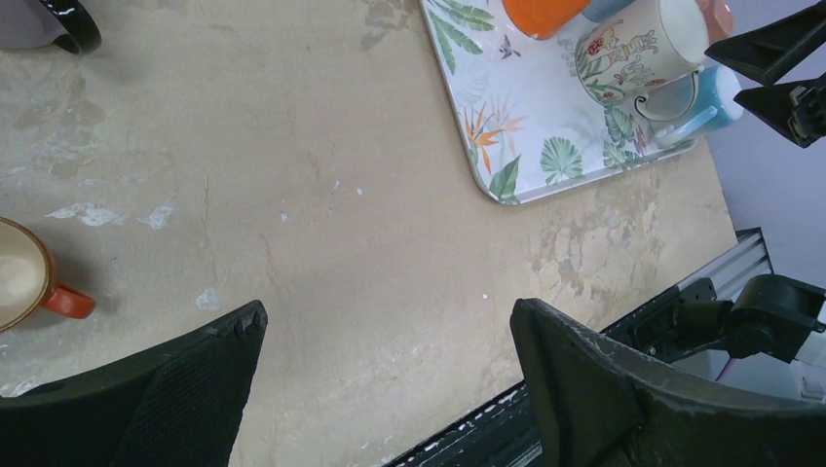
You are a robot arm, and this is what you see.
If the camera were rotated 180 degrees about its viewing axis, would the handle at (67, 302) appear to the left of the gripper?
No
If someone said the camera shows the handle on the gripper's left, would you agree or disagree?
Agree
